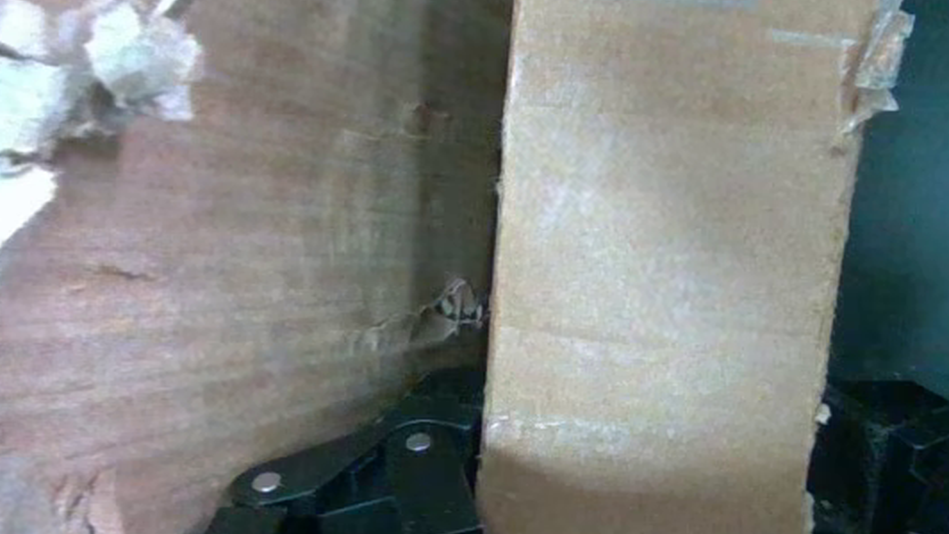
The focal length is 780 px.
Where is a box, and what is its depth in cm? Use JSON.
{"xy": [669, 277], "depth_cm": 11.9}
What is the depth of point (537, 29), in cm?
11.5
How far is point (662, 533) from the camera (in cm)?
12.5
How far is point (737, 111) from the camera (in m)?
0.115
